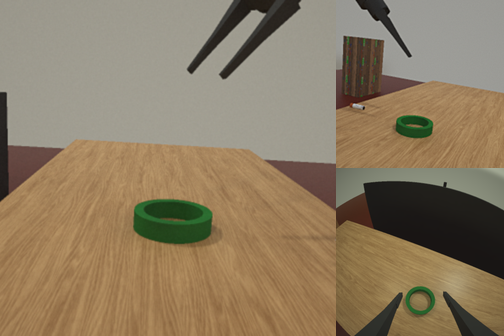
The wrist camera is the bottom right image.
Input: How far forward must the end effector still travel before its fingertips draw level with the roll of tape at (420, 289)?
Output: around 179 mm
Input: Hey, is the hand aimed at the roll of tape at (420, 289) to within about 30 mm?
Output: no
